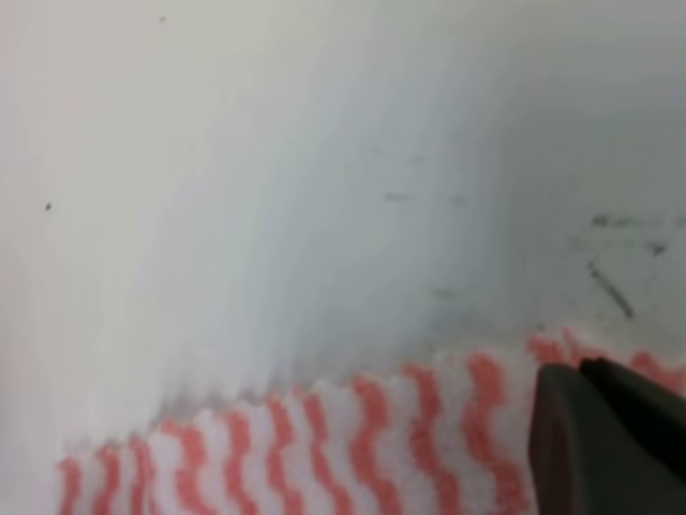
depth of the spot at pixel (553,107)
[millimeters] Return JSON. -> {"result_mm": 158}
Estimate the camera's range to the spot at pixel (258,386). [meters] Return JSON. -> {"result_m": 0.190}
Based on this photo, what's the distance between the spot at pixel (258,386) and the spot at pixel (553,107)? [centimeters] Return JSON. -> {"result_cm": 10.9}
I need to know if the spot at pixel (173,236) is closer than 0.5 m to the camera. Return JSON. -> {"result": true}
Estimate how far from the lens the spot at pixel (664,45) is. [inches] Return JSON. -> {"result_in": 5.8}
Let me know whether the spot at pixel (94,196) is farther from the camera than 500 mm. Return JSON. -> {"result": false}
